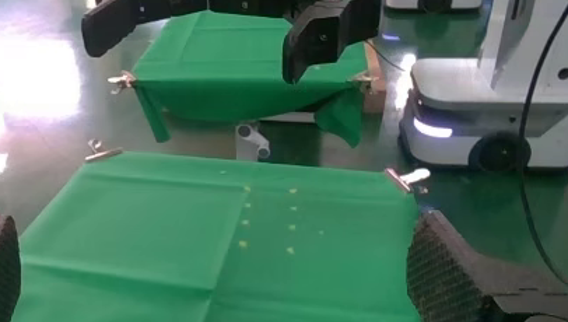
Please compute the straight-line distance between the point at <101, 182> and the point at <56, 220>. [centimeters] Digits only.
13.0
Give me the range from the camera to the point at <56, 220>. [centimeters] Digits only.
89.6
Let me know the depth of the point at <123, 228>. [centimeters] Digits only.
90.3
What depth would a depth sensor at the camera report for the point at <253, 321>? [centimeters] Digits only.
77.4
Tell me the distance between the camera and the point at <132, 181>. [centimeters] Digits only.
102.7
